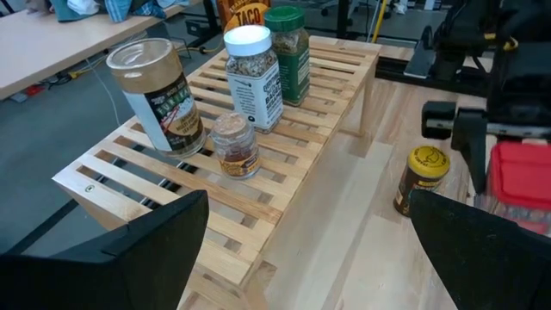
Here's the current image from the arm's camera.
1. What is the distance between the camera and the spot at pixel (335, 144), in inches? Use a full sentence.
The spot at pixel (335, 144) has a depth from the camera of 22.5 in.
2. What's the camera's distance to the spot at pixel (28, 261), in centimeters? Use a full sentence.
The range from the camera to the spot at pixel (28, 261) is 3.8 cm.
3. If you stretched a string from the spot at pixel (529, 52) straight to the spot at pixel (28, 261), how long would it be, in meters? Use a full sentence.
The spot at pixel (28, 261) lies at a distance from the spot at pixel (529, 52) of about 0.386 m.
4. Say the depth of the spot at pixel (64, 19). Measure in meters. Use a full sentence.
The z-distance from the camera to the spot at pixel (64, 19) is 1.073 m.
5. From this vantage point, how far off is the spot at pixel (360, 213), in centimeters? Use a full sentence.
The range from the camera to the spot at pixel (360, 213) is 45.2 cm.
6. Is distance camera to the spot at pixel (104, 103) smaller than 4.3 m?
yes
